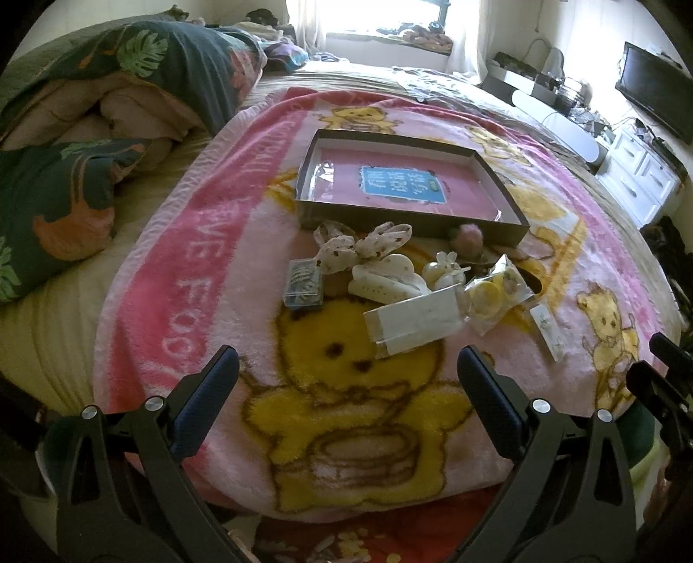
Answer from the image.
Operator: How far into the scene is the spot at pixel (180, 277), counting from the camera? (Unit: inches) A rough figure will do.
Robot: 10 inches
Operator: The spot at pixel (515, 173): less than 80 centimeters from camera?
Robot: Yes
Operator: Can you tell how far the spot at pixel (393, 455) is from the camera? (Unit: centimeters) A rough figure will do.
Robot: 17 centimeters
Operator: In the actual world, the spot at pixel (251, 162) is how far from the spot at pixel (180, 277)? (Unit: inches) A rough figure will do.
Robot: 10 inches
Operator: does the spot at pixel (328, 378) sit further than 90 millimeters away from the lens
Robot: Yes
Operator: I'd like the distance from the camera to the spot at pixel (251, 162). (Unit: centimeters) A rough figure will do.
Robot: 40 centimeters
